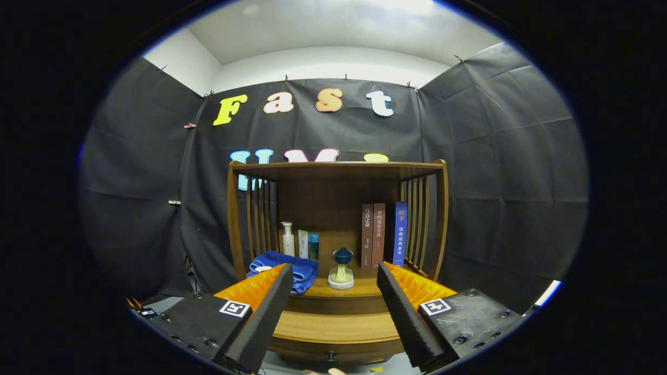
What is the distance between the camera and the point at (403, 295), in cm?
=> 7.7 cm
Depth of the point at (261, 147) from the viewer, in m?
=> 1.118 m
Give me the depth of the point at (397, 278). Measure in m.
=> 0.103 m
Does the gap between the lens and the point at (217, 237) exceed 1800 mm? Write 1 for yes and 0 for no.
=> 0
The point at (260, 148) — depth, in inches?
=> 44.0 in
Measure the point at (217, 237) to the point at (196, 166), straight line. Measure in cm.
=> 65.4 cm
